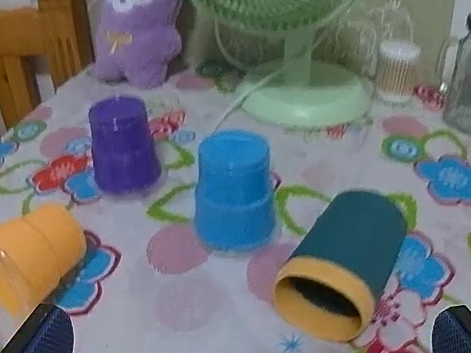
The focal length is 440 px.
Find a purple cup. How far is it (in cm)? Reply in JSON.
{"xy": [123, 144], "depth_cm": 37.4}
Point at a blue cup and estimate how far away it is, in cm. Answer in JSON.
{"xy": [234, 190], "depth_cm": 31.5}
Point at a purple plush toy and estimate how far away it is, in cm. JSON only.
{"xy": [137, 17], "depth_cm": 54.8}
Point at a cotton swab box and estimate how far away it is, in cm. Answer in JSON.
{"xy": [399, 71], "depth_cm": 53.2}
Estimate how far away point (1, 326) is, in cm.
27.9
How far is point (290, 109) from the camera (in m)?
0.51
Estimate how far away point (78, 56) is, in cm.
65.8
